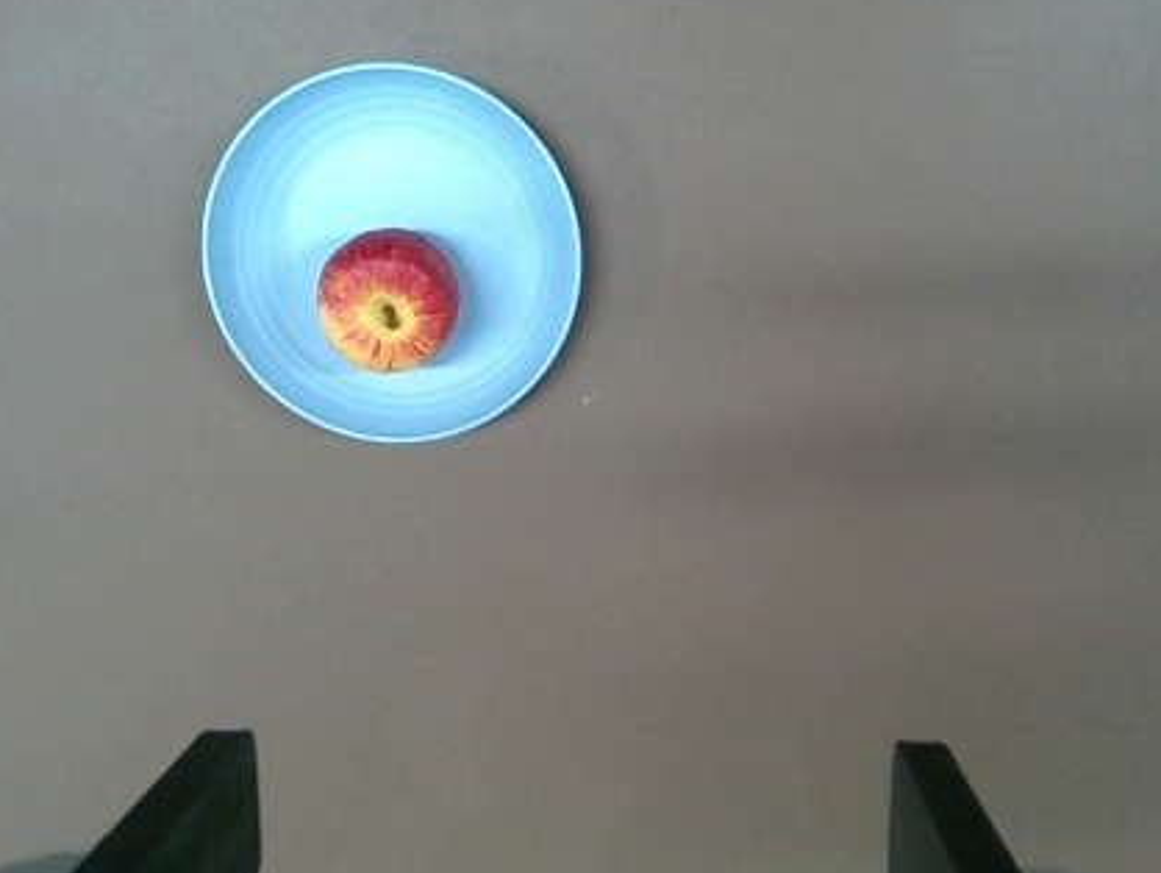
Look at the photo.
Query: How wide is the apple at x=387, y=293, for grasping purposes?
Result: ~6.9 cm.
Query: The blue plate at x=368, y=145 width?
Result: ~19.8 cm.
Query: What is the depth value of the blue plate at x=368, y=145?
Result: ~57.0 cm.
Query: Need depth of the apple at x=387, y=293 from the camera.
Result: ~53.0 cm.
